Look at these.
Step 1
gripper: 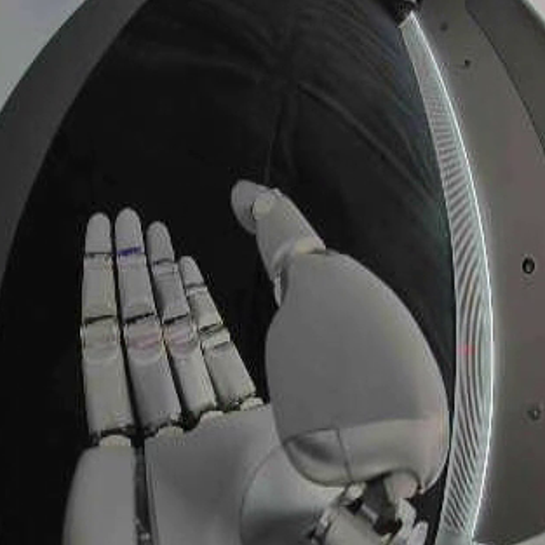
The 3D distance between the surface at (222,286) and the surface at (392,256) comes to 76.3 cm.
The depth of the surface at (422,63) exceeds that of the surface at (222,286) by 108.3 cm.
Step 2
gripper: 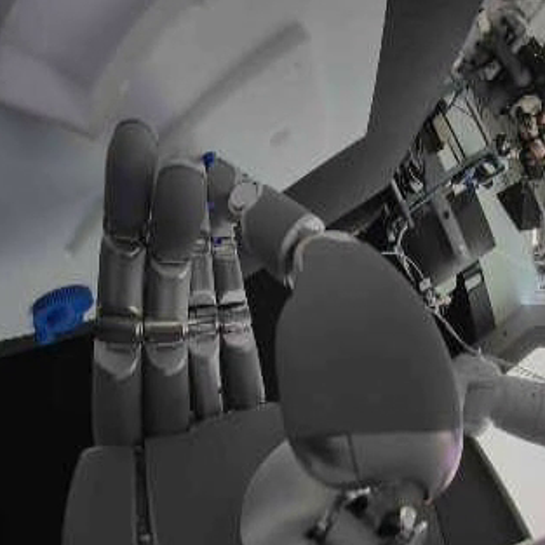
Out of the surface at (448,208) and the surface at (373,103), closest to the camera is the surface at (373,103).
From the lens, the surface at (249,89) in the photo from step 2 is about 10.2 cm away.
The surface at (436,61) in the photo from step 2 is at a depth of 15.4 cm.
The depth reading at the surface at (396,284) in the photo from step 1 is 93.4 cm.
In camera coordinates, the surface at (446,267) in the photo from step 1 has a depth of 125.9 cm.
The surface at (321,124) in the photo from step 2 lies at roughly 16.5 cm from the camera.
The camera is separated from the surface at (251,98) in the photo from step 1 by 69.4 cm.
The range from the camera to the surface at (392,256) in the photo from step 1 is 95.5 cm.
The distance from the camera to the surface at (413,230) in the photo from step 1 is 109.0 cm.
